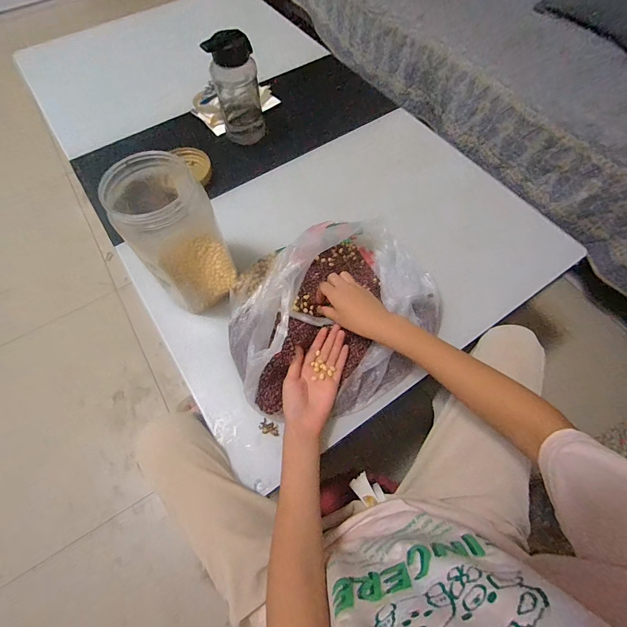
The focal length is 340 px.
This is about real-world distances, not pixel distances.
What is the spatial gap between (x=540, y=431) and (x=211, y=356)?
0.44 meters

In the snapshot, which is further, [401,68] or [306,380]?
[401,68]

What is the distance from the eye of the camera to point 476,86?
2.987 ft

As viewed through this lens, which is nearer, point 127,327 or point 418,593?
point 418,593

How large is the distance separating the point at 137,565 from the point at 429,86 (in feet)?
4.85

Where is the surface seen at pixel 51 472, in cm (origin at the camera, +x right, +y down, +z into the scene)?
(-61.1, 37.0, 79.6)

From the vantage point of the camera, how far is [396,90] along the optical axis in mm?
1150

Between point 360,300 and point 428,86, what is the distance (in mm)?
921

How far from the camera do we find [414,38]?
39.11 inches

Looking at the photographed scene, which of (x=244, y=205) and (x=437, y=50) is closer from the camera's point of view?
(x=244, y=205)

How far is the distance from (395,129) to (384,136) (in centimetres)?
2.7

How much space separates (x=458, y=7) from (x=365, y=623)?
4.607ft

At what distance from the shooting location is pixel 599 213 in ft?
2.75

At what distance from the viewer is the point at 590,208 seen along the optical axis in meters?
0.85

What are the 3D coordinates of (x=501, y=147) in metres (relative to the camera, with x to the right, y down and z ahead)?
(0.517, -0.457, 0.940)

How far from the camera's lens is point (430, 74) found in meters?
1.01

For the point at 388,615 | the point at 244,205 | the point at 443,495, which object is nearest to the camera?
the point at 388,615

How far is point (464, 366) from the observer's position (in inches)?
15.81

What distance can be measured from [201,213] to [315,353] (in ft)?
0.80

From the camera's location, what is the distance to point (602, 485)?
27.6 centimetres

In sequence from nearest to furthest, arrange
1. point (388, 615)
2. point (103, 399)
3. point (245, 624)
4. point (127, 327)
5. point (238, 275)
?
point (388, 615), point (245, 624), point (238, 275), point (103, 399), point (127, 327)

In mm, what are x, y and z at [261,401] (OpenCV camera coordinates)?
(-74, 124, 483)

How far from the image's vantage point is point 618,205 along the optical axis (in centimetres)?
79.4
